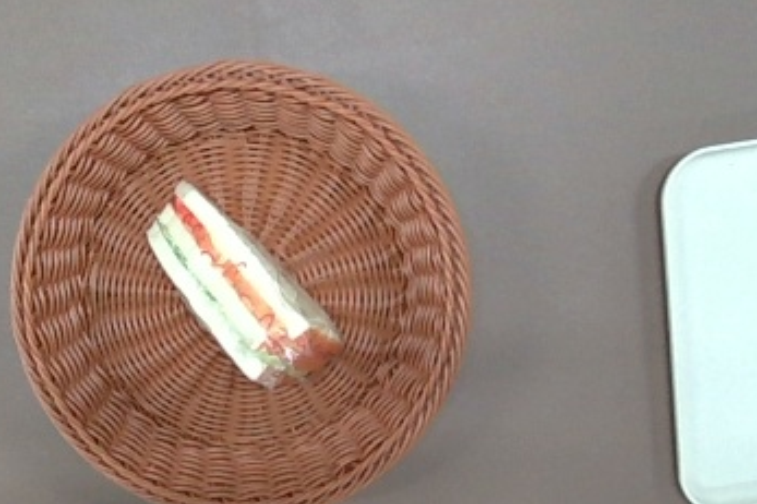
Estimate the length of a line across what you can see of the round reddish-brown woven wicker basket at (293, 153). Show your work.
Actual span: about 28.8 cm
Edges: (14, 290), (467, 290)
Span in the image = 467 - 14 = 453 px
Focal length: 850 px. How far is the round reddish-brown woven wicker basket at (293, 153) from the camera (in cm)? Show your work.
Depth = focal length * actual span / span in the image = 850 * 28.8 / 453 = 54.0 cm
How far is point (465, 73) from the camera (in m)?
0.56
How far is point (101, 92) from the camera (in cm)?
56.4
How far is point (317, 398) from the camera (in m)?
0.59
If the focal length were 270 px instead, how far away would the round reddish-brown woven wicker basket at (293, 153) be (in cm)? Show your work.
Depth = focal length * actual span / span in the image = 270 * 28.8 / 453 = 17.2 cm
